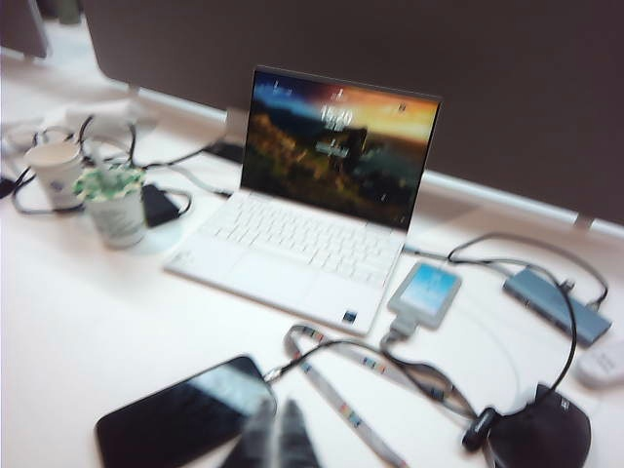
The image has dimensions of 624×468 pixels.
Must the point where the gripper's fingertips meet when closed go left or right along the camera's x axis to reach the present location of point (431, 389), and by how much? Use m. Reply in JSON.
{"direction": "right", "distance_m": 0.130}

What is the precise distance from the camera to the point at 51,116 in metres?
0.957

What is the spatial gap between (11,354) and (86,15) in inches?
32.89

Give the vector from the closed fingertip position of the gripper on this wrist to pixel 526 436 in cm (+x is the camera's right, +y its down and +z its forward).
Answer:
(20.0, 15.0, 31.2)

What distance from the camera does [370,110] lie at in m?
0.657

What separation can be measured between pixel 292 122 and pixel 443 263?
317mm

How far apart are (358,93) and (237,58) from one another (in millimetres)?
329

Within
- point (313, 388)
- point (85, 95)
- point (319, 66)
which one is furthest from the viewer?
point (85, 95)

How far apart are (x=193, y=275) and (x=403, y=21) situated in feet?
1.595

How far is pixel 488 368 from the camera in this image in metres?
0.503

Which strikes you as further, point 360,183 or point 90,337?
point 360,183

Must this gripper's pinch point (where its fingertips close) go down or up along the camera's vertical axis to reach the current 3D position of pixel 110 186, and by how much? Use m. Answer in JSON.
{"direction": "up", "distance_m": 0.099}

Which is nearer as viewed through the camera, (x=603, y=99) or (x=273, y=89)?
(x=603, y=99)

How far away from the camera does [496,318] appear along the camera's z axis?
0.562m

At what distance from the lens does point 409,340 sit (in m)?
0.530

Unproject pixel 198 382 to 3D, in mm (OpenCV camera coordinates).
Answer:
(-125, 157, 467)

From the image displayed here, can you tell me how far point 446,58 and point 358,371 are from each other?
1.574 ft

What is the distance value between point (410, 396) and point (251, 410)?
0.550ft

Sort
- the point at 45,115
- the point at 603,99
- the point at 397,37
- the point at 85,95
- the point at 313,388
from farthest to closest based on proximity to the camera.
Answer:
the point at 85,95 → the point at 45,115 → the point at 397,37 → the point at 603,99 → the point at 313,388

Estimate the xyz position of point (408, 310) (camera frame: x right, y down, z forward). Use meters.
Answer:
(0.114, 0.099, 0.561)

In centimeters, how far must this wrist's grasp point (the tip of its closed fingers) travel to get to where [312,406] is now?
39.0

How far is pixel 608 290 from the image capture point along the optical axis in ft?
1.992

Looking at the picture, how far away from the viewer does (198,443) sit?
1.366ft

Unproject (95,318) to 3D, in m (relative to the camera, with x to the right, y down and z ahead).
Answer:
(-0.269, 0.104, 0.540)

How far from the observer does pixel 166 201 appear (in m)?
0.701

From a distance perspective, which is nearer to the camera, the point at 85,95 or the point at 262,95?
the point at 262,95

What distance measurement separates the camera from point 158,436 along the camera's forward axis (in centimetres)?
42.0
